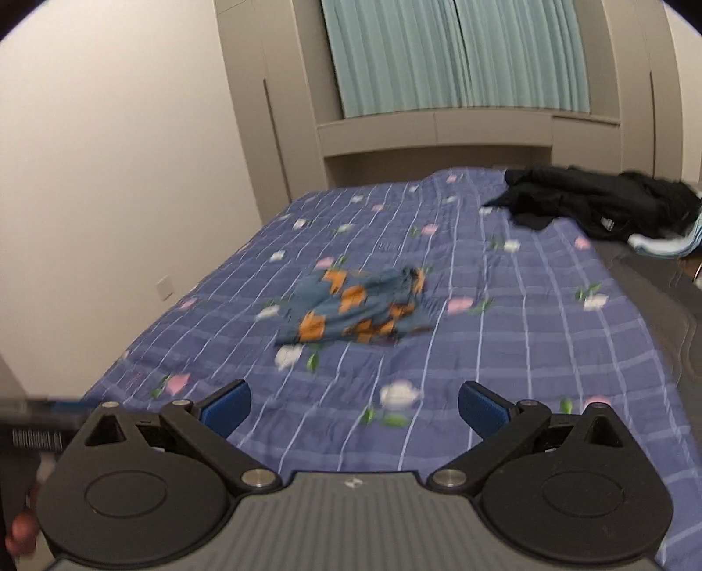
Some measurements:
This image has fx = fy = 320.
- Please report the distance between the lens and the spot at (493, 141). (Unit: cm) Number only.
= 151.9
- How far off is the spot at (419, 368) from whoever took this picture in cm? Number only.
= 40.8
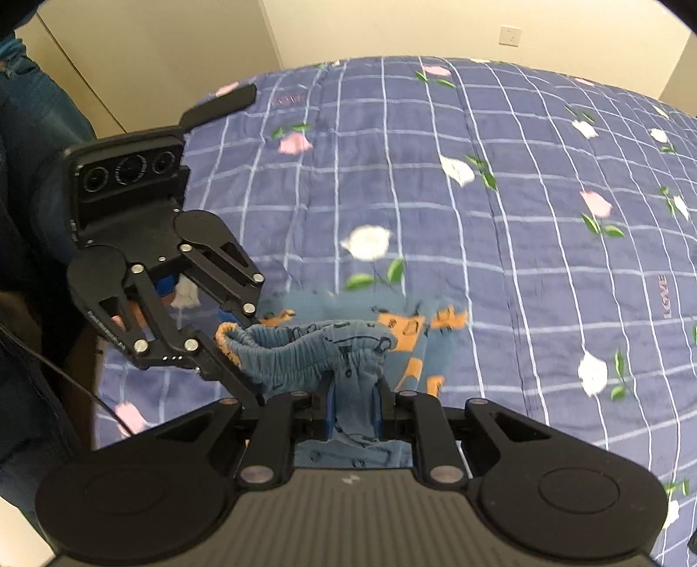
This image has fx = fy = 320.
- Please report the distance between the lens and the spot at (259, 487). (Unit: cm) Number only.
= 5.1
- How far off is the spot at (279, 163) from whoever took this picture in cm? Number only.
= 40.0
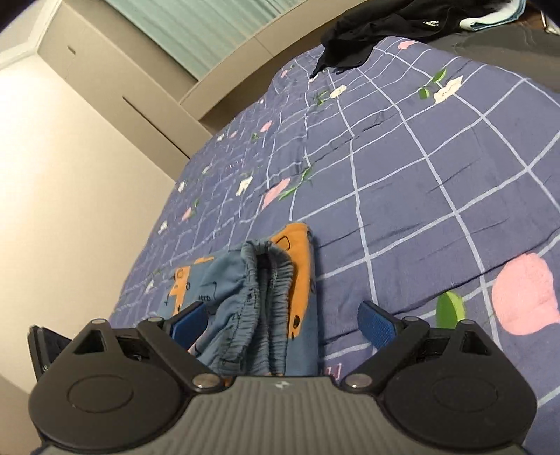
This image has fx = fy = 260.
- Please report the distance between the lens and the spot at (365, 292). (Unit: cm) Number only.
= 15.0
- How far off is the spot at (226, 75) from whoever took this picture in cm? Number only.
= 139.8
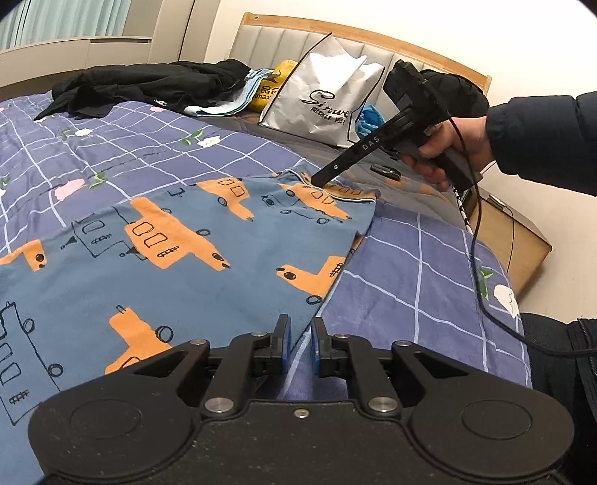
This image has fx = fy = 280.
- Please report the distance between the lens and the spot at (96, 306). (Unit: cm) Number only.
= 13.0
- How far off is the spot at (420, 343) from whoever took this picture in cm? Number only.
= 18.0
